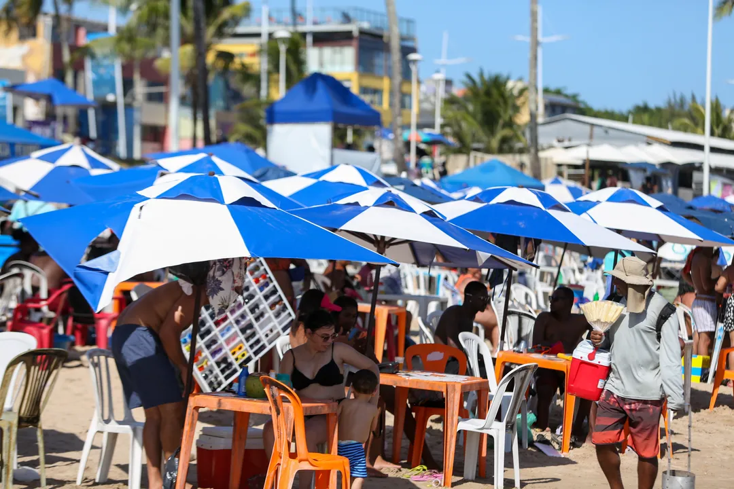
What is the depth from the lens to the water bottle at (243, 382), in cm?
1125.0
